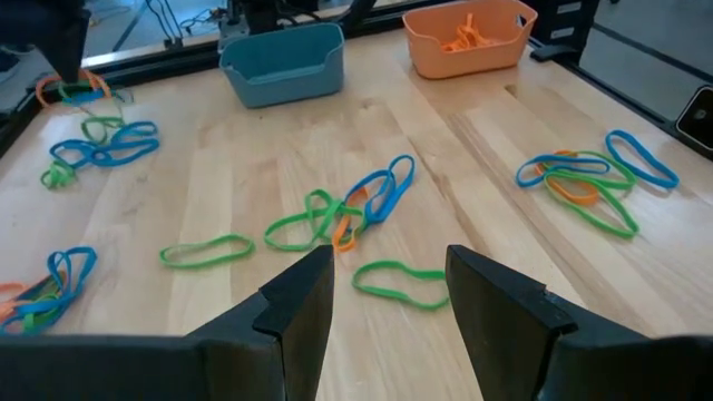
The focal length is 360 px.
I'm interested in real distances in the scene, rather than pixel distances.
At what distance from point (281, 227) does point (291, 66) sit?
30.0 centimetres

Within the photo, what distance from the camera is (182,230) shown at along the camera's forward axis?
32.5 centimetres

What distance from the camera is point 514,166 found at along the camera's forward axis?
33.4cm

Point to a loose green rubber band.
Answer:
[400,283]

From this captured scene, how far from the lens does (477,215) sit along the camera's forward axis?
29.7 centimetres

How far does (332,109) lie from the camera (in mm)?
443

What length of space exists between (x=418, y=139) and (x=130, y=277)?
0.961 feet

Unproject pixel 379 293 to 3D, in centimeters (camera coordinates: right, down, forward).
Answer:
(1.4, 6.3, 25.5)

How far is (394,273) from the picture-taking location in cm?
26.7

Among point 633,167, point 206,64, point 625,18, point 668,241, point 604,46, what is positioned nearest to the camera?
point 668,241

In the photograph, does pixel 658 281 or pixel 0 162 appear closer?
pixel 658 281

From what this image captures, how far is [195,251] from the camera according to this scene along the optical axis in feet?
1.002

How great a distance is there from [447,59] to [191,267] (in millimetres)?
367

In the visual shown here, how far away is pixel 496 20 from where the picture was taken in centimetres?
49.3

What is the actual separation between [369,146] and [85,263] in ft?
0.913

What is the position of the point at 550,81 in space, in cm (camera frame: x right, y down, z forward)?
(23.1, -14.8, 43.3)

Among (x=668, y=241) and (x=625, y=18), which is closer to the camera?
(x=668, y=241)

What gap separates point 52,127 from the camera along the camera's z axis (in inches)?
19.51
